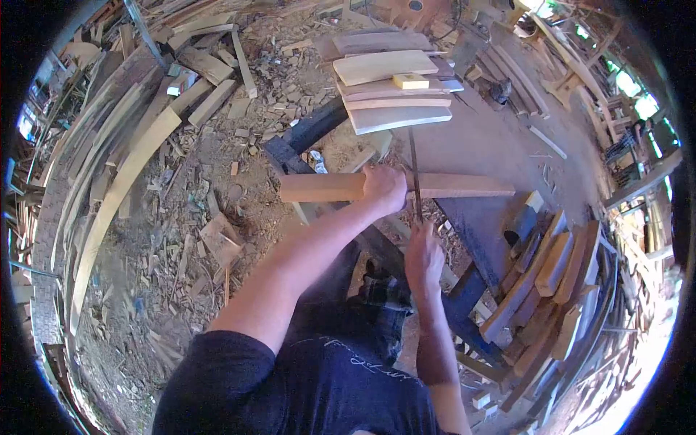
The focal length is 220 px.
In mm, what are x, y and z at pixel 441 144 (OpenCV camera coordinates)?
(231, -183, 500)

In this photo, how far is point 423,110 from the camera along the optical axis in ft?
1.58

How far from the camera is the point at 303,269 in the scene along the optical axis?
0.938ft

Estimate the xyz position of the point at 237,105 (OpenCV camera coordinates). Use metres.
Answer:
(-0.794, -0.805, 1.307)

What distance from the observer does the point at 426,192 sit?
1.464 feet

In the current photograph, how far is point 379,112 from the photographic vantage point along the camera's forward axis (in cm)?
47.2

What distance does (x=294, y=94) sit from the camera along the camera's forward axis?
1.38 m

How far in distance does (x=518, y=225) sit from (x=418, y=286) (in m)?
0.32

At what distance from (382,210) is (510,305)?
0.37 m

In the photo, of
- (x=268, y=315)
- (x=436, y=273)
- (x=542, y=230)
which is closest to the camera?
(x=268, y=315)

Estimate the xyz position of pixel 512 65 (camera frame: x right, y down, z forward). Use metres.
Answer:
(1.739, -1.615, 1.446)

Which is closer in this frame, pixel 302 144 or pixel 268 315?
pixel 268 315

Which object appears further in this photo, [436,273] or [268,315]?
[436,273]

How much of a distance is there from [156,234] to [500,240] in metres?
1.67

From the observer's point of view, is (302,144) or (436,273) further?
(302,144)

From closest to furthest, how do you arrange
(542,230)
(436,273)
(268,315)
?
(268,315)
(436,273)
(542,230)

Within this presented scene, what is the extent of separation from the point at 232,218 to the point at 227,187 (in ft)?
0.67

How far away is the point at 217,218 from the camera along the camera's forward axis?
110.0cm

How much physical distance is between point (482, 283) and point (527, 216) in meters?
0.21

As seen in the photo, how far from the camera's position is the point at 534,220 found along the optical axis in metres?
0.42

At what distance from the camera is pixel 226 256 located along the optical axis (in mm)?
1011

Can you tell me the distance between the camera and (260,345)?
7.03 inches

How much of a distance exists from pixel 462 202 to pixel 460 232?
7.0cm
